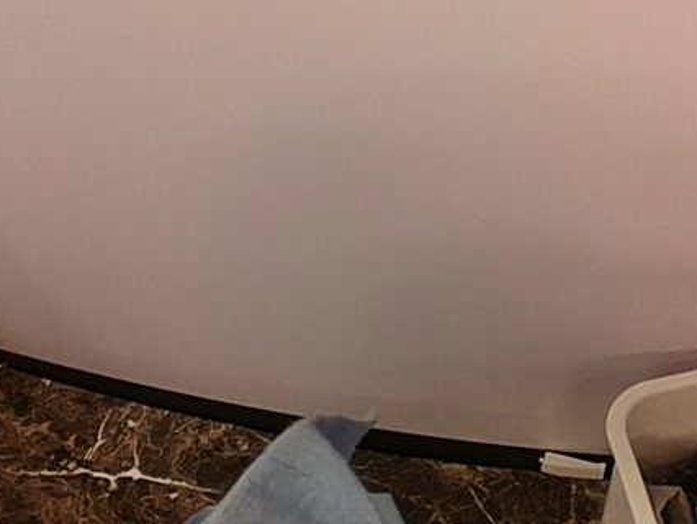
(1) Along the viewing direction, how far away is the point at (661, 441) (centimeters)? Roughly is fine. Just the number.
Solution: 35
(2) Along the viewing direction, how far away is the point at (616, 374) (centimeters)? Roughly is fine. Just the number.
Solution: 42
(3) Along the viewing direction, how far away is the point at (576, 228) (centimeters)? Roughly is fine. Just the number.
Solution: 35
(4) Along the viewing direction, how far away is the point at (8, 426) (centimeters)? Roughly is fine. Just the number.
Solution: 60
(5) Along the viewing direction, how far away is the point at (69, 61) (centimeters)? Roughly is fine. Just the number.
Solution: 38
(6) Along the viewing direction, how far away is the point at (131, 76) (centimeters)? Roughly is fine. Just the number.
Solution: 37
